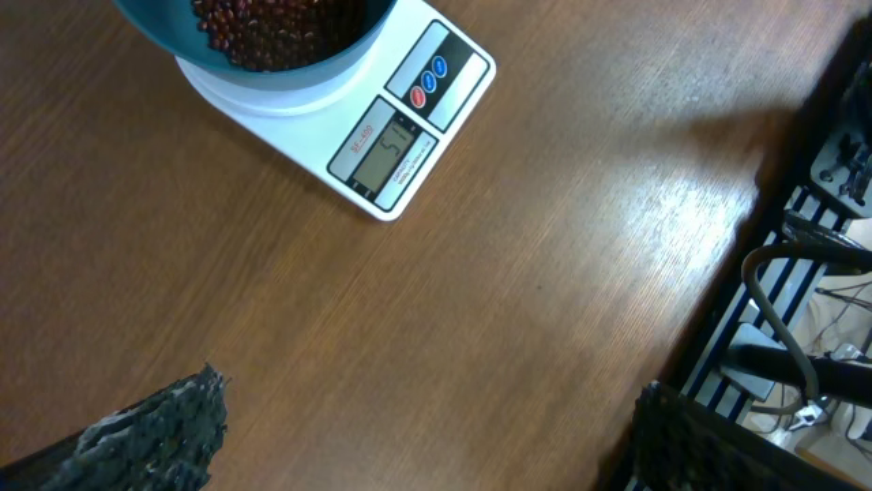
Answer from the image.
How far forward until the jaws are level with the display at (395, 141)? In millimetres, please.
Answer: Along the tool axis, the display at (395, 141) sits beyond the tool tip by 254 millimetres.
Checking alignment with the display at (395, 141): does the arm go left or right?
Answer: Relative to the end effector, the display at (395, 141) falls on the left.
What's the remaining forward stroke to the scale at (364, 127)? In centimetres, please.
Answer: Along where the gripper points, the separation between its tips and the scale at (364, 127) is 25.3 centimetres.
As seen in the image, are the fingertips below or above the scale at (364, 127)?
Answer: The fingertips appear below the scale at (364, 127) in the image.
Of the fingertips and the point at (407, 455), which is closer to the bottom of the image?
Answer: The point at (407, 455) is closer to the bottom edge than the fingertips.
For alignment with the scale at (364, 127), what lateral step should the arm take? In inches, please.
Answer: The left/right displacement of the scale at (364, 127) relative to the tool tip is 2.0 inches to the left.
